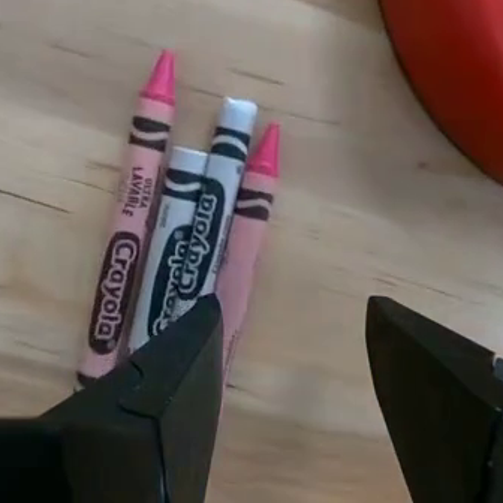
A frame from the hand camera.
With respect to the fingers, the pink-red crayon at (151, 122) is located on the left.
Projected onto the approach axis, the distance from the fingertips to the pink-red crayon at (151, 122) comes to 0.7 in.
